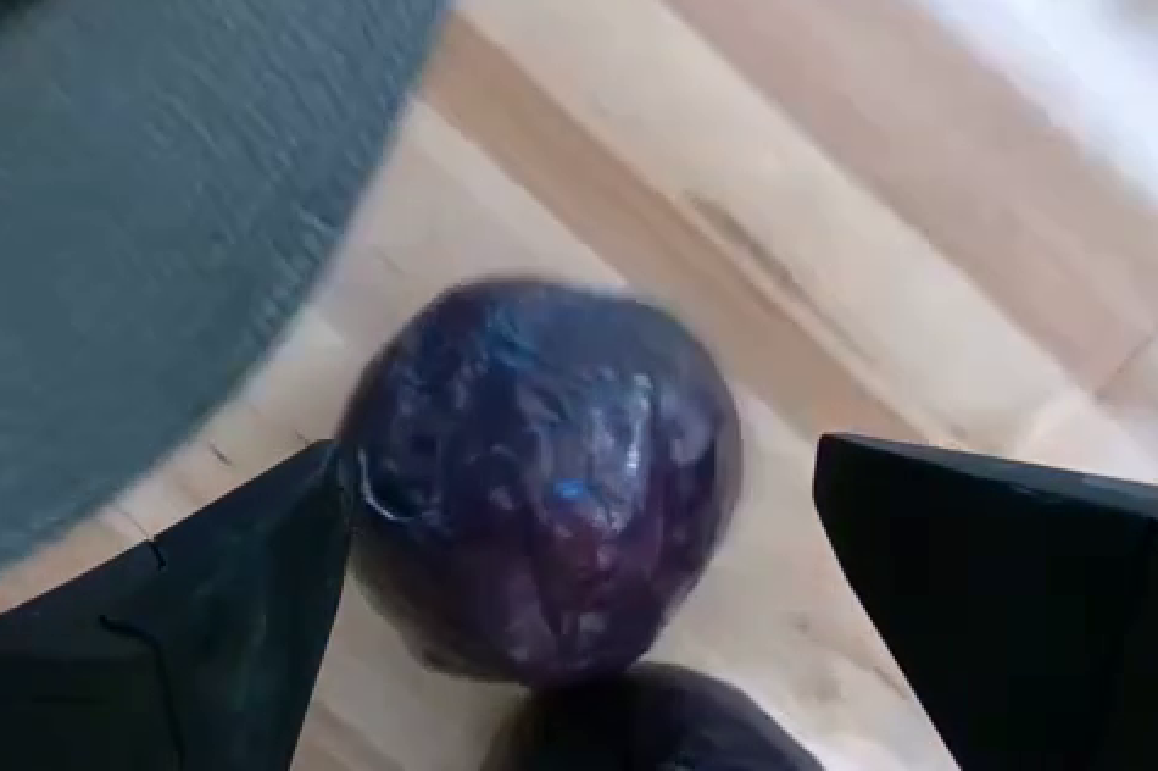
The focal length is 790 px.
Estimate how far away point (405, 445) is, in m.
0.108
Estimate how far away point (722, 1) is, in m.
0.155
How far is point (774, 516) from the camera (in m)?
0.160
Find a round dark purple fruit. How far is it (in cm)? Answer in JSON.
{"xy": [537, 472], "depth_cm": 10.3}
